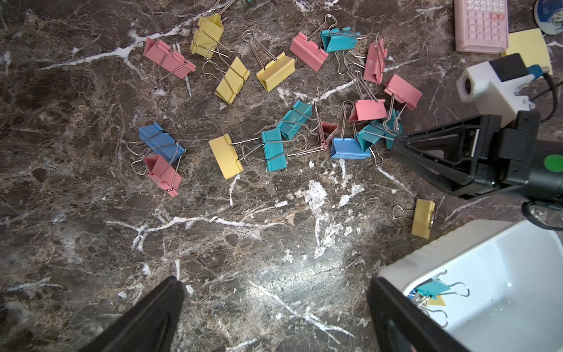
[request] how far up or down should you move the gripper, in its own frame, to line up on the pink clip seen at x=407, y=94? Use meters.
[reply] In the wrist view, the vertical jog that puts the tool tip in line with the pink clip seen at x=407, y=94 is 0.057 metres up.
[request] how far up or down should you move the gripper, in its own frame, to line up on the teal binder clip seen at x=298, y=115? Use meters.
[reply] In the wrist view, the vertical jog that puts the tool tip in line with the teal binder clip seen at x=298, y=115 is 0.035 metres up.
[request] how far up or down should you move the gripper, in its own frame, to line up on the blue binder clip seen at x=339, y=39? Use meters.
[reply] In the wrist view, the vertical jog that puts the tool tip in line with the blue binder clip seen at x=339, y=39 is 0.122 metres up.
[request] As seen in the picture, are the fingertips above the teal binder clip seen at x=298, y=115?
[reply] No.
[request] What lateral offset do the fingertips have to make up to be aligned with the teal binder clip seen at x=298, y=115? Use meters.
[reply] Seen from the wrist camera, the teal binder clip seen at x=298, y=115 is offset from the fingertips by 0.031 metres right.
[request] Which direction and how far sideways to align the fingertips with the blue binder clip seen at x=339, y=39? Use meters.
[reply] Relative to the jaws, the side-to-side position of the blue binder clip seen at x=339, y=39 is 0.089 metres right.
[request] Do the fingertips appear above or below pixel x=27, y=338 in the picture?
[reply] In the picture, the fingertips are above pixel x=27, y=338.
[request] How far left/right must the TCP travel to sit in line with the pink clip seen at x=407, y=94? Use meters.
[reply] The left/right displacement of the pink clip seen at x=407, y=94 relative to the tool tip is 0.191 metres right.
